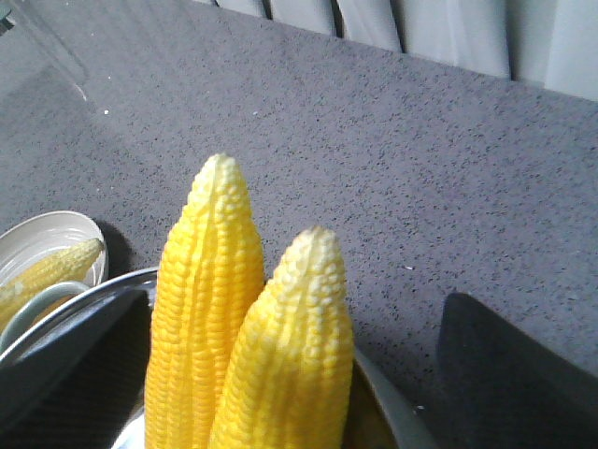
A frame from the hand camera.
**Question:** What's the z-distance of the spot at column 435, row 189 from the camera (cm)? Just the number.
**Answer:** 37

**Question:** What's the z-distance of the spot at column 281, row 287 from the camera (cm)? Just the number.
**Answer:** 15

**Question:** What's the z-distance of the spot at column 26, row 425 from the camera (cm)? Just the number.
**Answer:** 7

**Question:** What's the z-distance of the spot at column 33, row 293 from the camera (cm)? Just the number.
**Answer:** 39

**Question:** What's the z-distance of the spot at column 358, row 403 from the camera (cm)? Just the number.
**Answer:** 17

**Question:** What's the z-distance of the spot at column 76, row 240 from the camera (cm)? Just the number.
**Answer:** 46

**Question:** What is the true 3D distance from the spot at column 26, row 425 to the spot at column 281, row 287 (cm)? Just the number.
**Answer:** 9

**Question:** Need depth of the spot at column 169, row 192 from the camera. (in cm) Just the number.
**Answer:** 48

